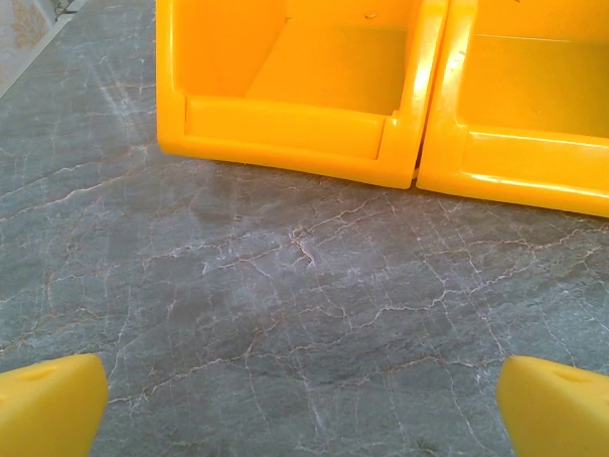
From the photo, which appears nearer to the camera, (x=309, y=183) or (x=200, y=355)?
(x=200, y=355)

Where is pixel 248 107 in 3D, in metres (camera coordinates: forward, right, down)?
(0.174, -0.025, -0.054)

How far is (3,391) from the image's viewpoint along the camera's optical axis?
0.07 m

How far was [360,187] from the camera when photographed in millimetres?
201

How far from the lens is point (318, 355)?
15.3cm

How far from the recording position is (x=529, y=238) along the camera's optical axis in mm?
177

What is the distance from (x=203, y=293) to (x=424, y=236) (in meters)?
0.10

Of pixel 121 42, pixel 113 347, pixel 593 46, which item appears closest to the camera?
pixel 113 347

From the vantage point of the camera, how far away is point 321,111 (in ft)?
0.55

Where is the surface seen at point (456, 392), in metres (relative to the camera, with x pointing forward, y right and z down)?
(0.142, 0.054, 0.059)

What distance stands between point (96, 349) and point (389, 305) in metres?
0.12

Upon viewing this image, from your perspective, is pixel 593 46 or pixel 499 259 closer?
pixel 499 259

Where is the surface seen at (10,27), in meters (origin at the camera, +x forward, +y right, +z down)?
(0.368, -0.280, -0.191)

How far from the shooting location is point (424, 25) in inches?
5.84

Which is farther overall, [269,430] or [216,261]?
[216,261]

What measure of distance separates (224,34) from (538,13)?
19.7cm

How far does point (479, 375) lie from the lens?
0.475ft

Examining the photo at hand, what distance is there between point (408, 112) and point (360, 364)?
0.326ft

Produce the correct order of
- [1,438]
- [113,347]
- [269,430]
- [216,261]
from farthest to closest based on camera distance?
[216,261], [113,347], [269,430], [1,438]

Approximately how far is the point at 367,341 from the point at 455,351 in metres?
0.03

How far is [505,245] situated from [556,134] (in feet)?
0.17

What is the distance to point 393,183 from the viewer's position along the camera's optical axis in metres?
0.17

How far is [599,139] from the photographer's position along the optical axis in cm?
14.7
